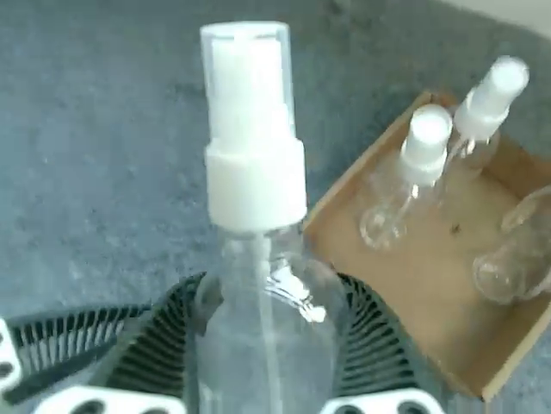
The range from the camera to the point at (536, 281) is 28.1 centimeters.
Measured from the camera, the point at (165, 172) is 34.0 centimeters away.
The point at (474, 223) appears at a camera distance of 30.1 centimeters.
